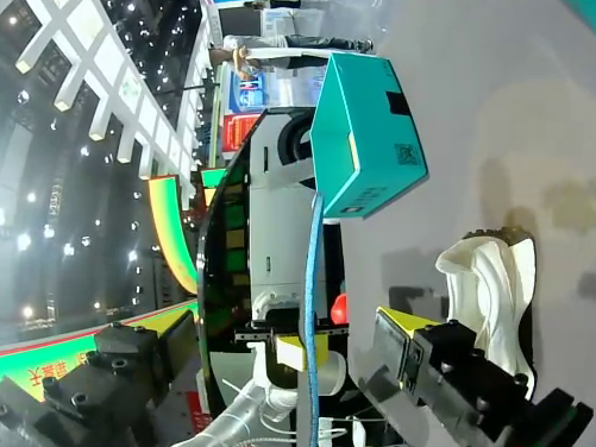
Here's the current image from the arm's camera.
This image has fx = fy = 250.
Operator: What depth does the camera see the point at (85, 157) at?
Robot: About 419.0 cm.
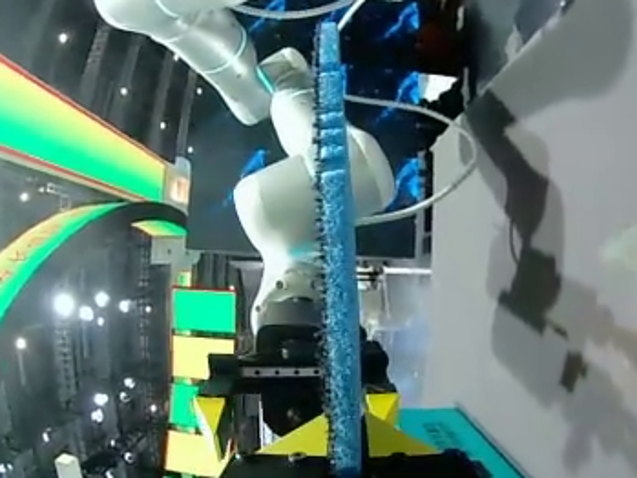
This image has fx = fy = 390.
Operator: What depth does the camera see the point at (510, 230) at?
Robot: About 52.2 cm.
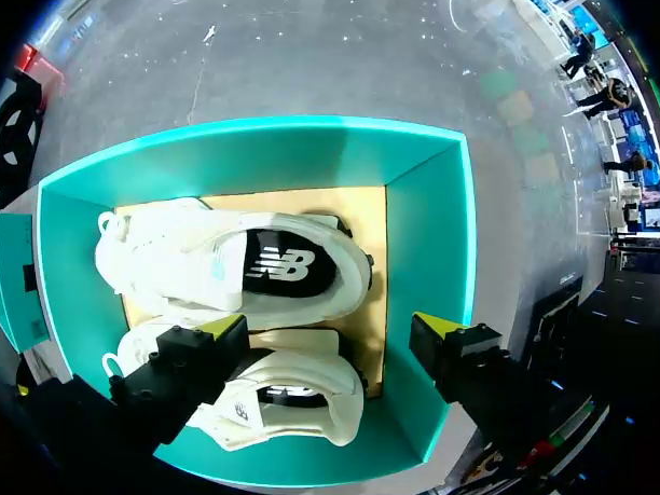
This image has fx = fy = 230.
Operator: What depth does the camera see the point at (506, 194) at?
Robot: About 29.0 cm.
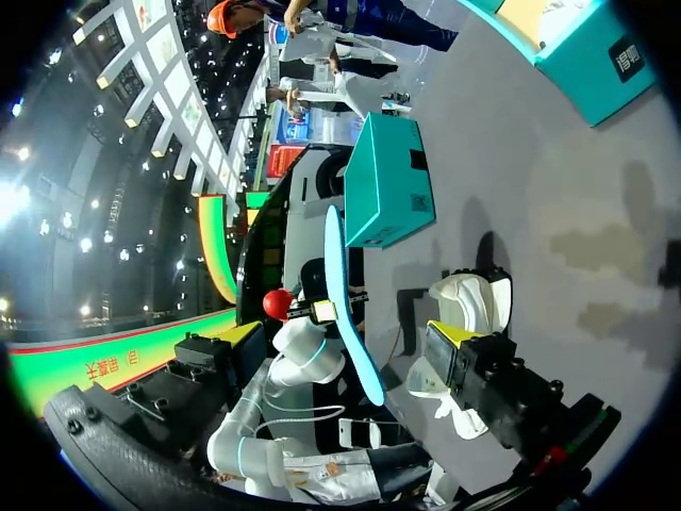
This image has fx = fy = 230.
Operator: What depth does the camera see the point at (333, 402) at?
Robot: About 240.8 cm.
